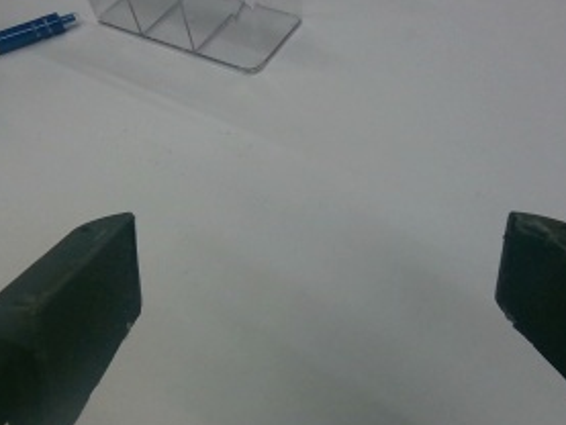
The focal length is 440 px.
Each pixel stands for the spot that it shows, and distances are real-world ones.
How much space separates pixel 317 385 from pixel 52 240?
0.133 metres

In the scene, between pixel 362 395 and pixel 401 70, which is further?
pixel 401 70

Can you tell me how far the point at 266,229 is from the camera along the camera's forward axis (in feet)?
0.639

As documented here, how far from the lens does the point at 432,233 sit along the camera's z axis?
0.621 ft

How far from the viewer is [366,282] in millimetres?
179

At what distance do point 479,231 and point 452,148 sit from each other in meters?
0.046

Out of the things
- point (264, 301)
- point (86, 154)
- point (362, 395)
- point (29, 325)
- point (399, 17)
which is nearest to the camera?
point (29, 325)

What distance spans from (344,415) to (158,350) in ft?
0.238

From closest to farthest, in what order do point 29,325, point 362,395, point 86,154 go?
point 29,325
point 362,395
point 86,154

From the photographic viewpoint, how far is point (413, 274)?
18.0 cm

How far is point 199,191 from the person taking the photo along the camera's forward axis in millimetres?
208

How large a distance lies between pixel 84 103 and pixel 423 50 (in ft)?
0.638

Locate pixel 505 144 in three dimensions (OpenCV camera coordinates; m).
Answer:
(0.106, -0.033, 0.213)

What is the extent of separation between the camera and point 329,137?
22.1 centimetres

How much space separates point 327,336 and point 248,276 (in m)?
0.040

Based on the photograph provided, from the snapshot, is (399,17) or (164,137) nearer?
(164,137)

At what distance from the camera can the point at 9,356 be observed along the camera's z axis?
62 millimetres

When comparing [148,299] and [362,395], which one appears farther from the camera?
[148,299]

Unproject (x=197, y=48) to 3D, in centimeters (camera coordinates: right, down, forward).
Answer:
(-5.0, -9.5, 25.4)

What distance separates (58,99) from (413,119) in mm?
197

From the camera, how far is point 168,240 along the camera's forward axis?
0.195 meters

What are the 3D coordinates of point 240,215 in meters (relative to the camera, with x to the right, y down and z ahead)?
(-0.019, 0.001, 0.199)

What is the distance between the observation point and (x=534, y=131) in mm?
216
